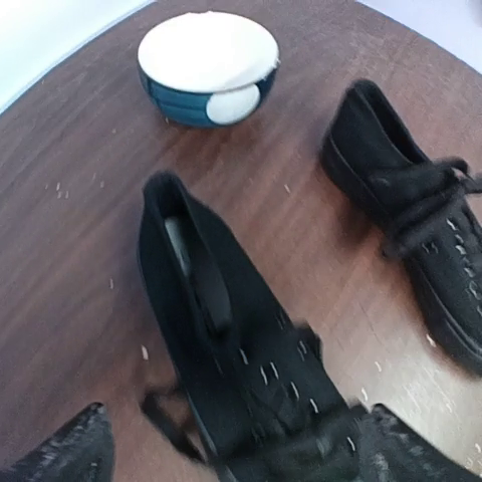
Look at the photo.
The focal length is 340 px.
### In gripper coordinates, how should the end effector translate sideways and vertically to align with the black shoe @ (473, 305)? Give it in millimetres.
Shift 158mm right and 23mm down.

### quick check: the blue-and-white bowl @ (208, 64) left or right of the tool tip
Pretty sure it's left.

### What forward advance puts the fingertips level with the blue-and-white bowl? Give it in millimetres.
194mm along the approach axis.

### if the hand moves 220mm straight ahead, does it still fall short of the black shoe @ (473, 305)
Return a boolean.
false

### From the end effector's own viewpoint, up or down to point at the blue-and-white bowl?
It's up.

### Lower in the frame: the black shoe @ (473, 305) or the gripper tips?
The gripper tips are lower in the frame.

